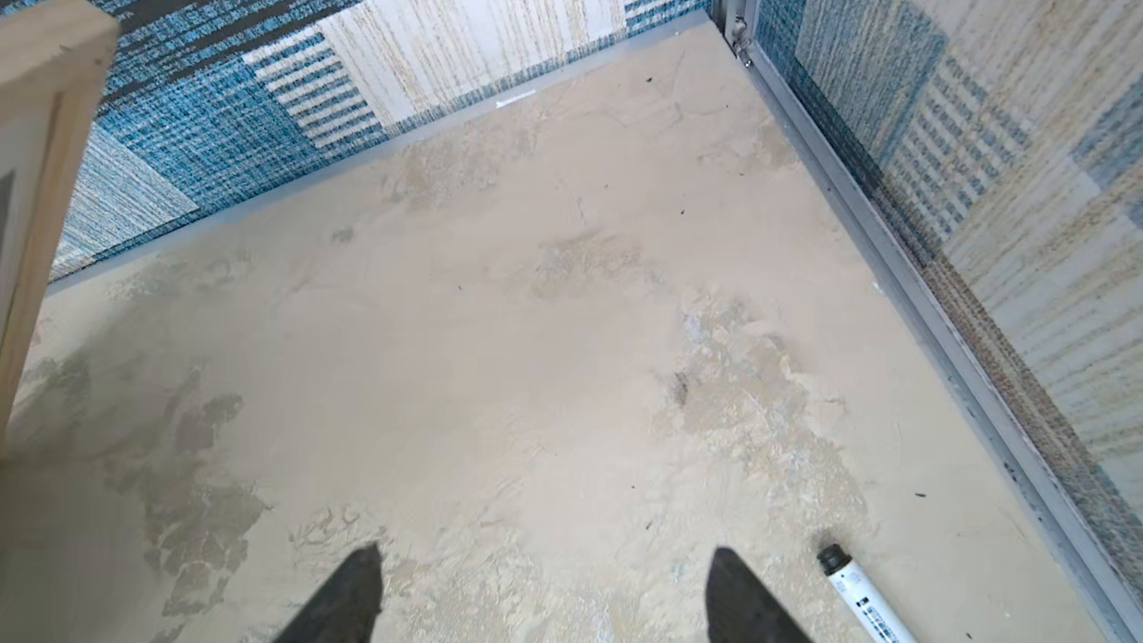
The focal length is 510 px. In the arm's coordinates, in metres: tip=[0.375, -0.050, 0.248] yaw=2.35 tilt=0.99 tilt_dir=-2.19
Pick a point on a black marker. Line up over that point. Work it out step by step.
Black marker: pixel (883, 624)
Where the gripper would land: (637, 590)
Error right in the picture ≈ 0.119 m
Error up in the picture ≈ -0.015 m
Picture right, in the arm's axes = (cos(yaw), sin(yaw)) = (cos(2.35), sin(2.35)) = (-0.703, 0.711)
Picture up, in the arm's axes = (-sin(yaw), cos(yaw)) = (-0.711, -0.703)
Move = error right * picture right + error up * picture up = 0.119 * (-0.703, 0.711) + (-0.015) * (-0.711, -0.703) = (-0.073, 0.095) m
New position = tip + move = (0.375, -0.050) + (-0.073, 0.095) = (0.302, 0.045) m
Length of the move = sqrt((-0.073)^2 + 0.095^2) = 0.120 m
Lined up before the move (within 0.02 m)? 0.120 >= 0.02, so no
